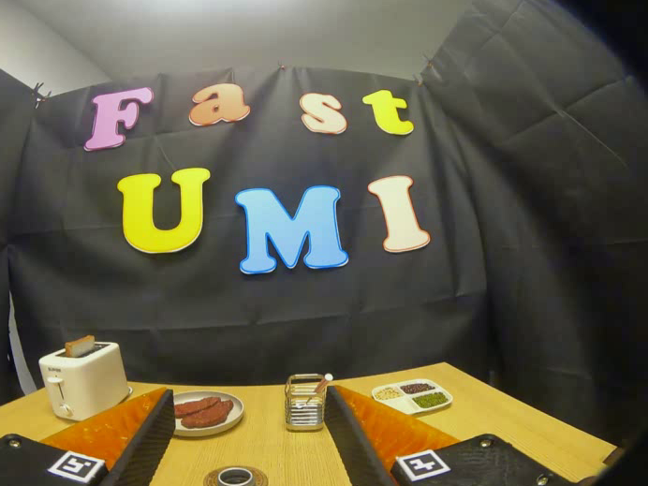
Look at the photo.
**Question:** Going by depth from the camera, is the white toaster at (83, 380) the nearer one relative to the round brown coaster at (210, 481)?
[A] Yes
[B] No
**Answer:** [B]

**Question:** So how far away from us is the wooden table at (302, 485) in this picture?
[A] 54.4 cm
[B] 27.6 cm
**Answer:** [B]

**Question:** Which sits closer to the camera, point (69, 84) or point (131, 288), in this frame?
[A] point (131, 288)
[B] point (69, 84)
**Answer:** [A]

